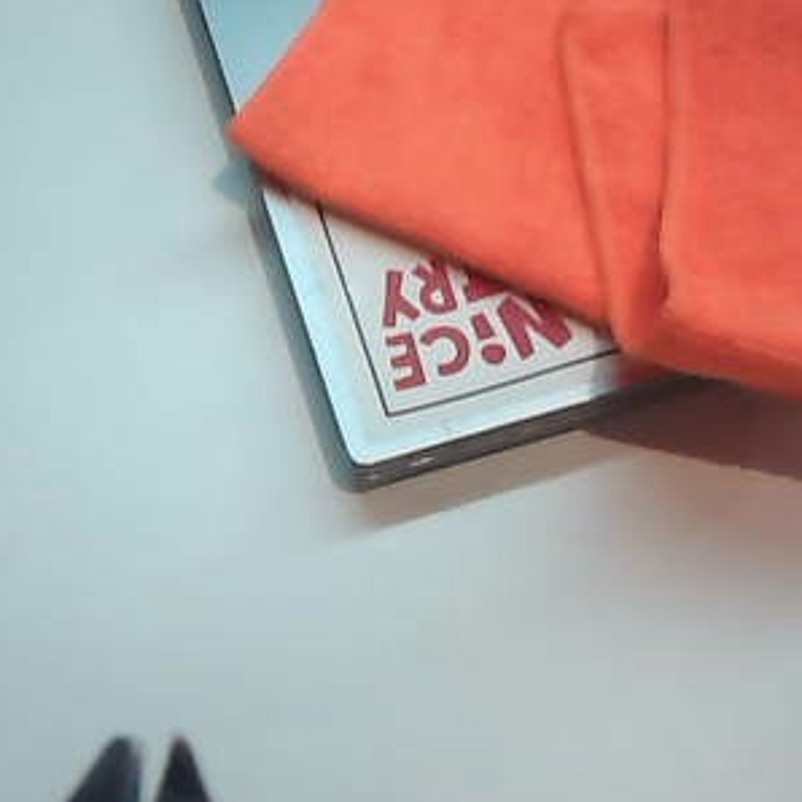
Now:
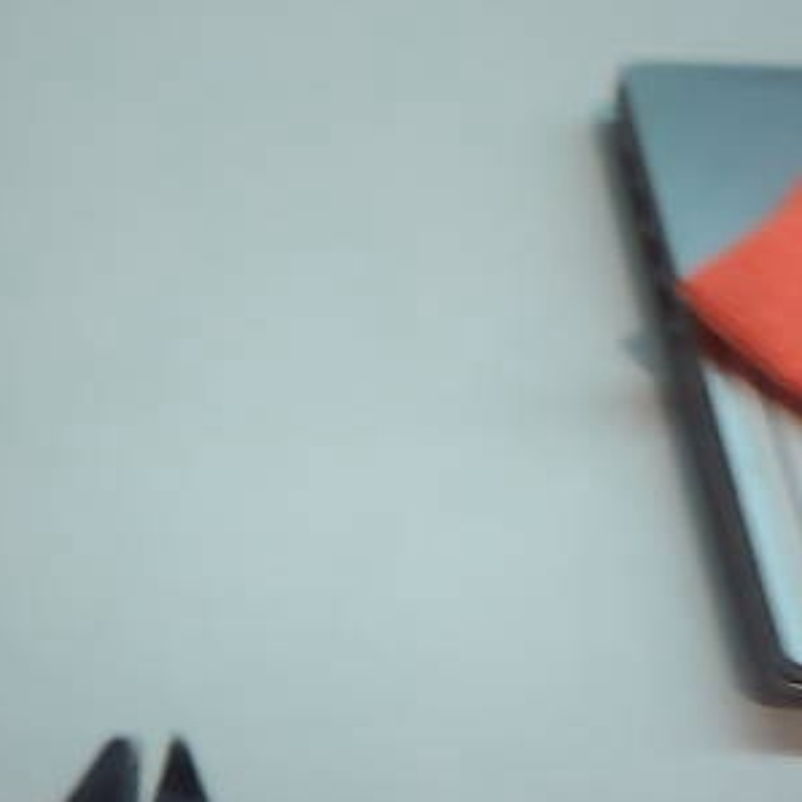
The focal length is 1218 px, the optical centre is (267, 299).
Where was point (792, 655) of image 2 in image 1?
[356, 456]
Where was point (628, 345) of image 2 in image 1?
[219, 183]
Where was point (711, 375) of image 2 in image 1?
[274, 206]
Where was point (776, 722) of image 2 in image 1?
[370, 502]
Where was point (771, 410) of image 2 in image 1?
[327, 225]
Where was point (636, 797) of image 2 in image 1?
[258, 609]
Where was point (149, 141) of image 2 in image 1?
out of view
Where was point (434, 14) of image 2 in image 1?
out of view
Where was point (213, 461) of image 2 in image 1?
out of view
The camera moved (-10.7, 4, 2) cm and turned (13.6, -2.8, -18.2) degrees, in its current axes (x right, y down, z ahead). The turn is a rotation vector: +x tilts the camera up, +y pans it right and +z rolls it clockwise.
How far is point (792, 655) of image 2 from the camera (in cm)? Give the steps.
In image 1: (356, 456)
Lens distortion: small
Without the rotation = (356, 456) rotated by (-13.6, 2.8, 18.2) degrees = (318, 793)
Parallax in x = 318 - 792 = -474 px
Pixels from centre = 318 - 267 = 51 px
Depth = (focal length * move right - pixels from centre * move ahead) / parallax = (1218 * (-10.7) - 51 * 2) / (-474) = (-13032.6 - 102) / (-474) = -13134.6 / (-474) = 27.7 cm
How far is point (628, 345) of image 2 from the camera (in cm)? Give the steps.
In image 1: (219, 183)
Lens distortion: small
Without the rotation = (219, 183) rotated by (-13.6, 2.8, 18.2) degrees = (271, 469)
Parallax in x = 271 - 628 = -357 px
Pixels from centre = 271 - 267 = 4 px
Depth = (focal length * move right - pixels from centre * move ahead) / parallax = (1218 * (-10.7) - 4 * 2) / (-357) = (-13032.6 - 8) / (-357) = -13040.6 / (-357) = 36.5 cm
